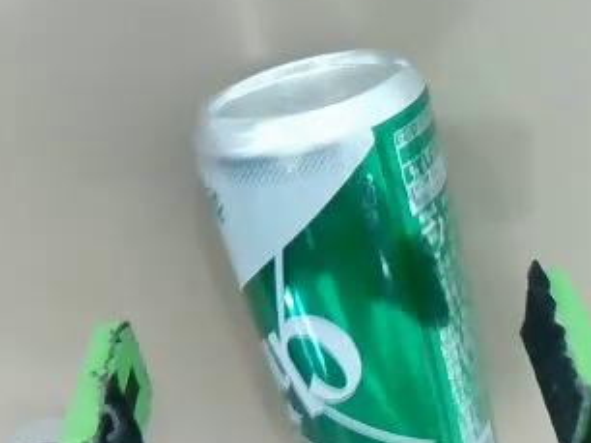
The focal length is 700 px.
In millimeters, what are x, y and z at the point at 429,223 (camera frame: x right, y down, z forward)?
(26, 1, 133)

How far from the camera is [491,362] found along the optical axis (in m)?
0.207

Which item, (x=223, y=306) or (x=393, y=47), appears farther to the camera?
(x=223, y=306)

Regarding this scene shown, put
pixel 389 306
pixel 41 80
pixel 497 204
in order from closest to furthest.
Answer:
pixel 389 306
pixel 41 80
pixel 497 204

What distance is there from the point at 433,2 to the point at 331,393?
94 millimetres

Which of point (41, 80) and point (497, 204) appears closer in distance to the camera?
point (41, 80)

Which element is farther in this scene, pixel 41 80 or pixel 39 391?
pixel 39 391

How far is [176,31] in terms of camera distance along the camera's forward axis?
0.520ft

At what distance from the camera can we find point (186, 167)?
0.563ft

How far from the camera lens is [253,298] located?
0.457ft

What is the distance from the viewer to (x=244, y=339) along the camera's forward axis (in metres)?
0.193

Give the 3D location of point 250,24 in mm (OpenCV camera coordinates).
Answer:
(-11, -46, 160)

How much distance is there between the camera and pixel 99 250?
0.583 ft

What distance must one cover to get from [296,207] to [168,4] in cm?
6.4

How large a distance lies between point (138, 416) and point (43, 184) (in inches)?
2.73

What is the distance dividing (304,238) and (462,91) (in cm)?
7.0

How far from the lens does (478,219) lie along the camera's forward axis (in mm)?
187

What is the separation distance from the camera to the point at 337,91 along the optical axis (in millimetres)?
125

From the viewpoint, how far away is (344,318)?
0.134 metres

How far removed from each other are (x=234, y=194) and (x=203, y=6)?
5.3 centimetres

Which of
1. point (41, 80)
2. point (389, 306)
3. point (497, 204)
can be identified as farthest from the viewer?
point (497, 204)

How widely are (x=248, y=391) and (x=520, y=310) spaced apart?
0.273 feet

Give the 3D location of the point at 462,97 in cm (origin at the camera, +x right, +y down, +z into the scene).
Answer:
(4.3, -3.1, 17.2)
